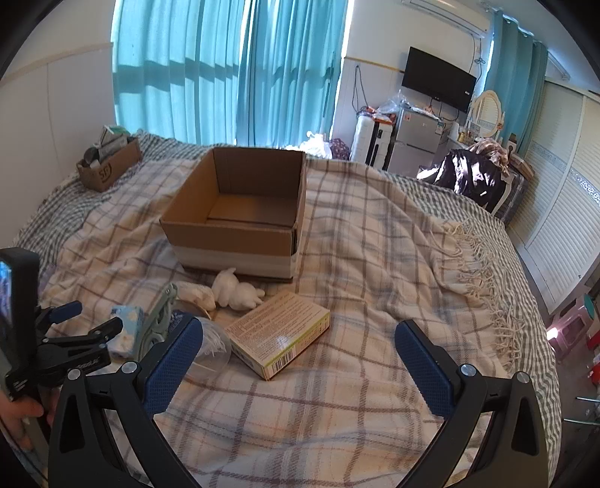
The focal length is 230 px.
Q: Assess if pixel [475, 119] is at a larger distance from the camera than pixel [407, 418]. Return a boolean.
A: true
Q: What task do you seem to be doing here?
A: I seem to be packing the small items on the bed into the open box.
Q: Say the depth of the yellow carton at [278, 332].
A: 23.2 cm
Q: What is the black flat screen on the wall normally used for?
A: It is normally used for watching shows and videos.
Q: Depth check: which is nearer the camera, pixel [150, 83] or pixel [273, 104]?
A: pixel [150, 83]
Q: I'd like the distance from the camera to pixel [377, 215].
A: 45.2 cm
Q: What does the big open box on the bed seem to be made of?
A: Brown cardboard
